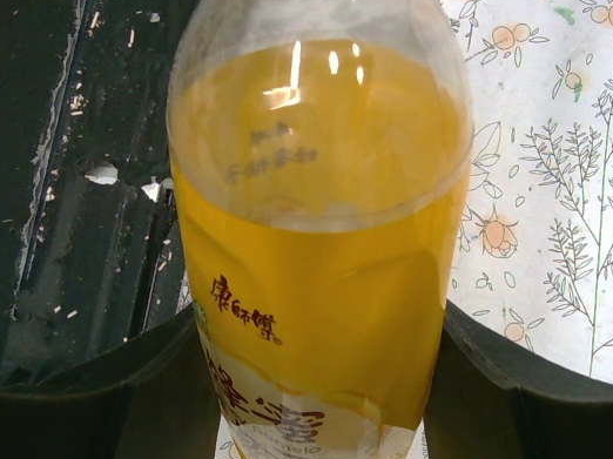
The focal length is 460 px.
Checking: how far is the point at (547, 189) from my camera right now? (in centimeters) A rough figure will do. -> 23
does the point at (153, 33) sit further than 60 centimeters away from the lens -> no
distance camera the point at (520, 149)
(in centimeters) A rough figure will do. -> 23
